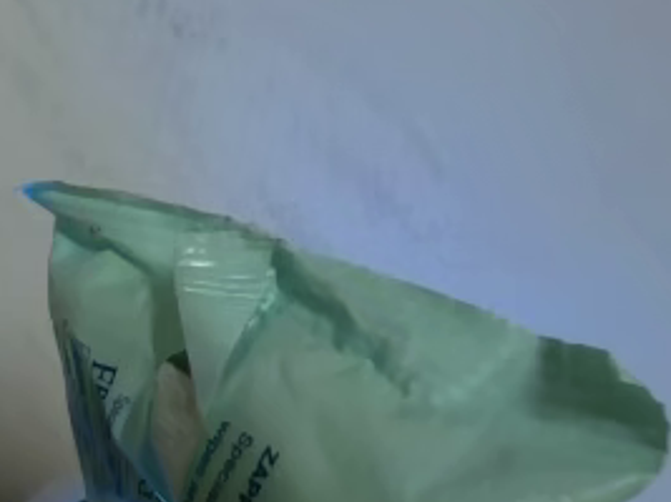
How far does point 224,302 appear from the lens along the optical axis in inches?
3.01

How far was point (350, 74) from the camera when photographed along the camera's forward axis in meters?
0.195

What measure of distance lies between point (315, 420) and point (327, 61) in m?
0.138

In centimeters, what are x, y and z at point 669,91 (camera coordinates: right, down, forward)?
(7.4, -3.5, 18.9)

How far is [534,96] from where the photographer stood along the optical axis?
0.193 m

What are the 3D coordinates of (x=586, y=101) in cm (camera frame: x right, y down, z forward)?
(5.6, -3.3, 19.1)

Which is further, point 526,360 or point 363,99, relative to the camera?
point 363,99

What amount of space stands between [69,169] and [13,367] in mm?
63

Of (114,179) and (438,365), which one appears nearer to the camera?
(438,365)

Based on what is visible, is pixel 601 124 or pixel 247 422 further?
pixel 601 124

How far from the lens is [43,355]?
0.226 meters

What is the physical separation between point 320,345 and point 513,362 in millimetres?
18

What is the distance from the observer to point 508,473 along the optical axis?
69 millimetres

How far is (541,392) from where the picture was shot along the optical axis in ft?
0.240

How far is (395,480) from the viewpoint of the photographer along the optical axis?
68 mm

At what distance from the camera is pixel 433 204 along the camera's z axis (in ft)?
0.660

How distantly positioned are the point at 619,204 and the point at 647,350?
3.8 cm

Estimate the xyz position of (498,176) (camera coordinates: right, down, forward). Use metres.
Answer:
(0.038, -0.017, 0.198)

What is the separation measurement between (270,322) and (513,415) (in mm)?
23

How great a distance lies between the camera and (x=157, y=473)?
78 mm
